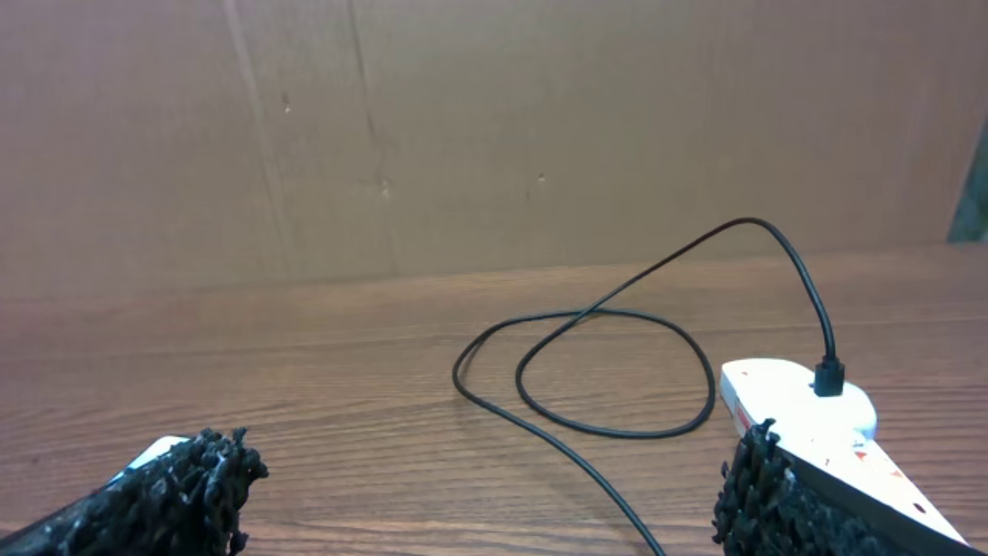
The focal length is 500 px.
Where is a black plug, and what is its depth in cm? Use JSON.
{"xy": [828, 380], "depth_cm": 28.3}
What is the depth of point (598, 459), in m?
0.33
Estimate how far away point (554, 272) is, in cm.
59.7
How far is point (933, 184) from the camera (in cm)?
54.3
